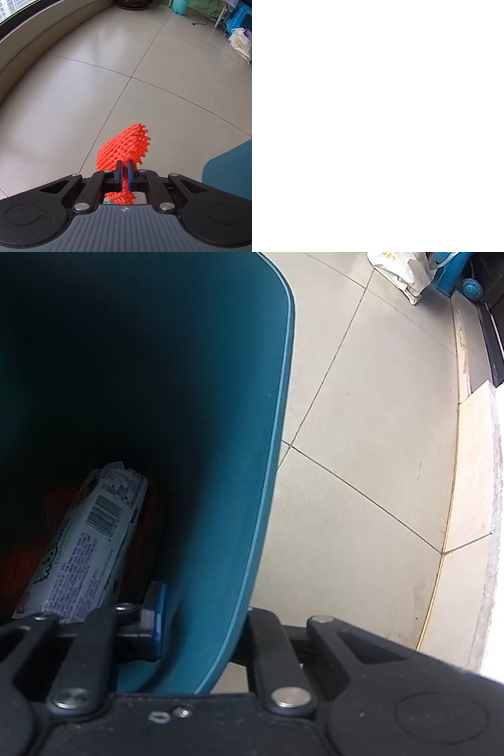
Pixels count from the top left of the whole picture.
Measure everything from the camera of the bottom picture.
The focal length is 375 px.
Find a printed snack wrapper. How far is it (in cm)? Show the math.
Pixel: (92, 543)
Edge pixels: (56, 534), (123, 570)
Size in the image = sqrt((123 - 56)^2 + (570 - 534)^2) = 76 px
Actual size ≈ 6.0 cm
Distance = focal length * actual size / size in the image = 375 * 6.0 / 76 = 29.6 cm
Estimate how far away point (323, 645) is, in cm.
7.6
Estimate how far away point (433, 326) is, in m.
0.733
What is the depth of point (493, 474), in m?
0.403
